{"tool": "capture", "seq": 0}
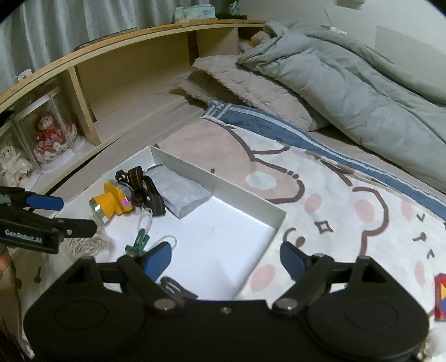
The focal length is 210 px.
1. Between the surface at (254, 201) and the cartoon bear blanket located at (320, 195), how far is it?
Approximately 13.9 cm.
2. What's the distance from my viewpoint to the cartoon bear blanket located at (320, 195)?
Approximately 37.1 cm.
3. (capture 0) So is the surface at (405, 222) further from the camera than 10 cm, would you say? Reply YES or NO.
YES.
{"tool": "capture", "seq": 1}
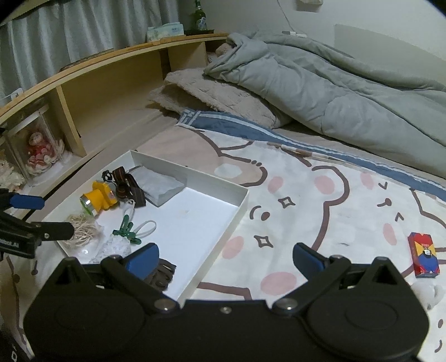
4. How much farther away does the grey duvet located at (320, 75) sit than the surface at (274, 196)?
Approximately 18.6 cm.
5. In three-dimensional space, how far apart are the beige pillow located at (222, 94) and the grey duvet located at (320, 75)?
Approximately 35.5 cm.
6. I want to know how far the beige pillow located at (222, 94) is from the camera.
Approximately 59.2 cm.
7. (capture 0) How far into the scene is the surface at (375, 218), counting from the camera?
Approximately 31.0 cm.
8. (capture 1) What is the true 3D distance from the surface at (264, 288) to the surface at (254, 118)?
Approximately 48.8 cm.
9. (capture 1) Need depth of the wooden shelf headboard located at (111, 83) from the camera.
Approximately 72.8 cm.
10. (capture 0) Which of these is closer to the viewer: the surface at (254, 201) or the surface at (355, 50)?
The surface at (254, 201).
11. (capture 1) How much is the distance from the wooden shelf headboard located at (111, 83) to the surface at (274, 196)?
Approximately 85.5 cm.
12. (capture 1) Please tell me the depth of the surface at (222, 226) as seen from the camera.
Approximately 36.0 cm.
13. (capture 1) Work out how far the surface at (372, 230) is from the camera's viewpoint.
Approximately 30.9 cm.
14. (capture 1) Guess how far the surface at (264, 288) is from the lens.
Approximately 26.4 cm.
